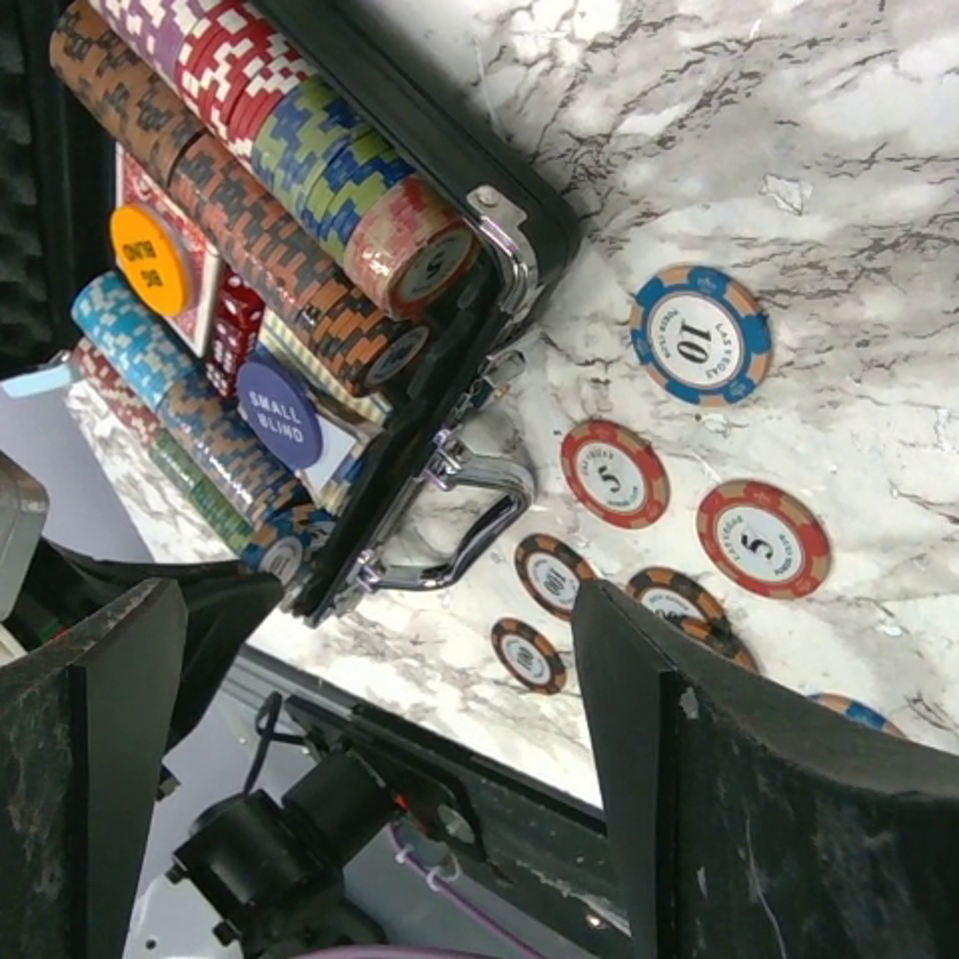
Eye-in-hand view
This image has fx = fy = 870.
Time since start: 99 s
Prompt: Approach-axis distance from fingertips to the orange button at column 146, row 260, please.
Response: The gripper's remaining advance to be level with the orange button at column 146, row 260 is 22.4 centimeters.

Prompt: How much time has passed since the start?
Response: 99 seconds

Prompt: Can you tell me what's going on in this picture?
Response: A gripper's dark jaws hang over a marble-patterned surface with scattered casino-style chips and an open black case packed with more chips, cards and dice.

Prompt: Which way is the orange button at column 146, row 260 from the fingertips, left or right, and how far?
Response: I need to move sideways to line up with the orange button at column 146, row 260, and the move is 10.6 centimeters to the left.

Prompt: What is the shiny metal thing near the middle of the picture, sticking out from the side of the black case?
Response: It's the case's carrying handle.

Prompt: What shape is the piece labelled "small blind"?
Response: A round, flat disc

